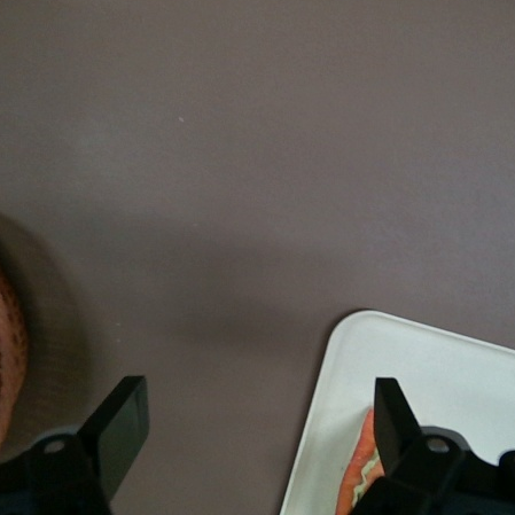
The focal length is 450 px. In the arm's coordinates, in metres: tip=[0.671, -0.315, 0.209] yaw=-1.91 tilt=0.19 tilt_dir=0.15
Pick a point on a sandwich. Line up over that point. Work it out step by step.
Sandwich: pixel (360, 476)
Going straight down, the gripper lands at: (303, 308)
Offset right in the image ≈ 0.044 m
Offset up in the image ≈ -0.110 m
Image right, in the arm's axes = (cos(yaw), sin(yaw)) = (cos(-1.91), sin(-1.91)) = (-0.333, -0.943)
Image up, in the arm's axes = (-sin(yaw), cos(yaw)) = (0.943, -0.333)
Move = offset right × image right + offset up × image up = 0.044 × (-0.333, -0.943) + (-0.110) × (0.943, -0.333) = (-0.118, -0.005) m
New position = tip + move = (0.671, -0.315) + (-0.118, -0.005) = (0.553, -0.320) m
Length of the move = √((-0.118)² + (-0.005)²) = 0.118 m
Lined up before moving (within 0.02 m)? 0.118 ≥ 0.02, so no
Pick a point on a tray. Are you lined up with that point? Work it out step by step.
Tray: pixel (500, 402)
Going straight down, the gripper lands at: (303, 308)
Offset right in the image ≈ 0.158 m
Offset up in the image ≈ -0.076 m
Image right, in the arm's axes = (cos(yaw), sin(yaw)) = (cos(-1.91), sin(-1.91)) = (-0.333, -0.943)
Image up, in the arm's axes = (-sin(yaw), cos(yaw)) = (0.943, -0.333)
Move = offset right × image right + offset up × image up = 0.158 × (-0.333, -0.943) + (-0.076) × (0.943, -0.333) = (-0.124, -0.124) m
New position = tip + move = (0.671, -0.315) + (-0.124, -0.124) = (0.547, -0.439) m
Length of the move = √((-0.124)² + (-0.124)²) = 0.175 m
Lined up (within 0.02 m)? 0.175 ≥ 0.02, so no
